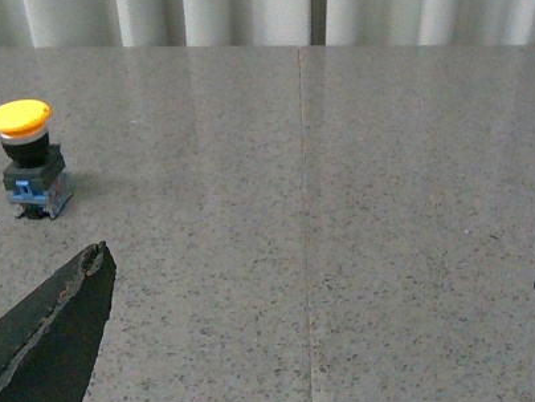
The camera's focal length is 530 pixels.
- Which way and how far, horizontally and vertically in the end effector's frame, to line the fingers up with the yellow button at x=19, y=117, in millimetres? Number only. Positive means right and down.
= (-166, 86)
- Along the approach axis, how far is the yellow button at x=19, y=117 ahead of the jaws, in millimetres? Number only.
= 218
